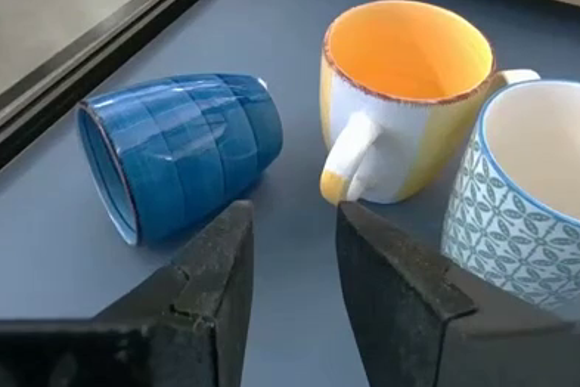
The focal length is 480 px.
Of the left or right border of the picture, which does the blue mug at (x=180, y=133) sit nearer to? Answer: left
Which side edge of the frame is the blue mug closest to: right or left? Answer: left
